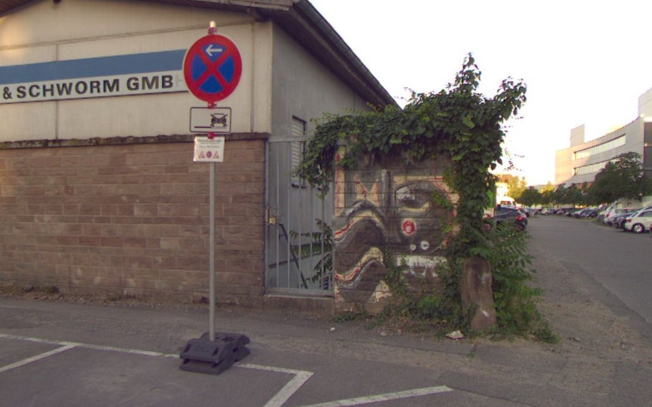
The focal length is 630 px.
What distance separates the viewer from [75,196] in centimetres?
889

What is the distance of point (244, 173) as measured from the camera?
8271 mm

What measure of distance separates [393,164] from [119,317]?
379cm

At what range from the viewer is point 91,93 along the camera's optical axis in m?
9.19

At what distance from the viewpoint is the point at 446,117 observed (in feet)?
24.3

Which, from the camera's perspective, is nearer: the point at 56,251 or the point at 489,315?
the point at 489,315

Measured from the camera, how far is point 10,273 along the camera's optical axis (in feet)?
30.2

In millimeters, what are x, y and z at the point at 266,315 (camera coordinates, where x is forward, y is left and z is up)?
(7726, 741, -1334)

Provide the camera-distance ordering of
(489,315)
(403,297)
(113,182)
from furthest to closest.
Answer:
(113,182) → (403,297) → (489,315)

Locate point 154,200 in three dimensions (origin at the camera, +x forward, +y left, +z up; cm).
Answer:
(857, 239, 4)

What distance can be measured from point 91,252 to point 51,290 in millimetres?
890

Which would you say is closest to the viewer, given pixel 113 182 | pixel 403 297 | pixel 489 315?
pixel 489 315

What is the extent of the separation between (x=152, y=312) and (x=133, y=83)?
11.0 feet

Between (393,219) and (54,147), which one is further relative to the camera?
(54,147)

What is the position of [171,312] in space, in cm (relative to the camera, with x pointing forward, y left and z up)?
(777, 196, -132)

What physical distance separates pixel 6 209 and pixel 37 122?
140 cm

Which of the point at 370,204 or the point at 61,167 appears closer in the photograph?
the point at 370,204

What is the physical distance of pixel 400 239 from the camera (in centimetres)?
774

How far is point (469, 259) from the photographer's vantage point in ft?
23.4

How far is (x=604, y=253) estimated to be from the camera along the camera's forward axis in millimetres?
21384

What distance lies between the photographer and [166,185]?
852cm

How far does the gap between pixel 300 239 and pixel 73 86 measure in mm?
4181

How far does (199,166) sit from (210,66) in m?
3.05
